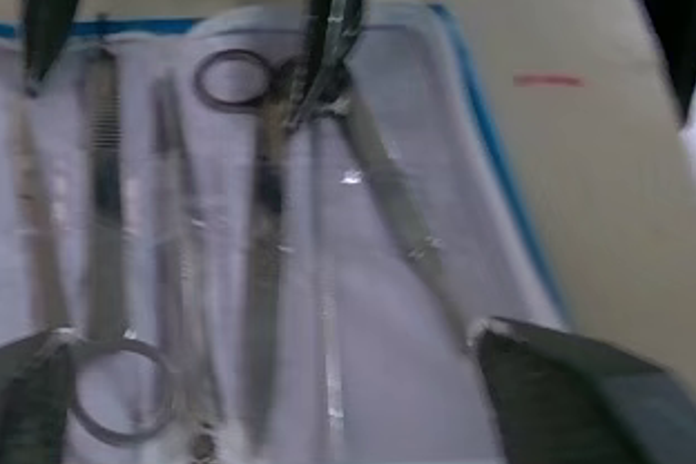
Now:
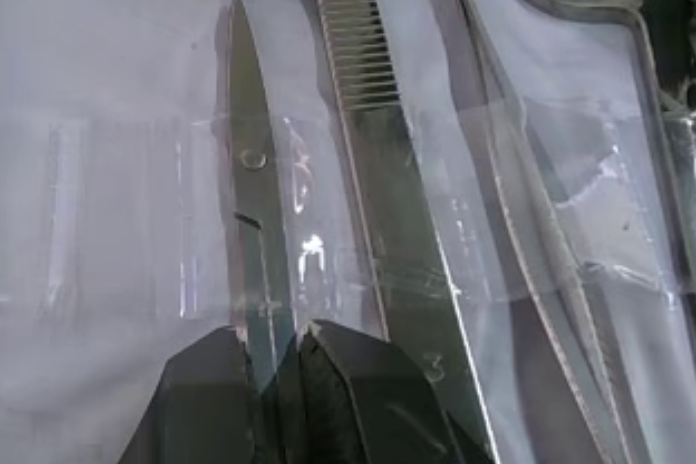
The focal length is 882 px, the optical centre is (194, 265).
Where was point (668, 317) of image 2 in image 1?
[234, 261]
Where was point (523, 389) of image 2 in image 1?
[150, 293]
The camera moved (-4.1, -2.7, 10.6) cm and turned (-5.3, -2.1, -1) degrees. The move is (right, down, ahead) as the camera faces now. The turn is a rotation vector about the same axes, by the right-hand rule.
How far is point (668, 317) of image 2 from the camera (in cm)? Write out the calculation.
Match in image 1: (234, 261)
Lens distortion: small
Corrected for the turn = (234, 261) rotated by (5.3, 2.1, 1) degrees = (268, 180)
Parallax in x = 268 - 668 = -400 px
Pixels from centre = 268 - 194 = 74 px
Depth = (focal length * move right - pixels from centre * move ahead) / parallax = (882 * (-4.1) - 74 * 10.6) / (-400) = (-3616.2 - 784.4) / (-400) = -4400.6 / (-400) = 11.0 cm
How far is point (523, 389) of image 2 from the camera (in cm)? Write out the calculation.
Match in image 1: (150, 293)
Lens distortion: small
Corrected for the turn = (150, 293) rotated by (5.3, 2.1, 1) degrees = (183, 211)
Parallax in x = 183 - 523 = -340 px
Pixels from centre = 183 - 194 = -11 px
Depth = (focal length * move right - pixels from centre * move ahead) / parallax = (882 * (-4.1) - (-11) * 10.6) / (-340) = (-3616.2 - (-116.6)) / (-340) = -3499.6 / (-340) = 10.3 cm
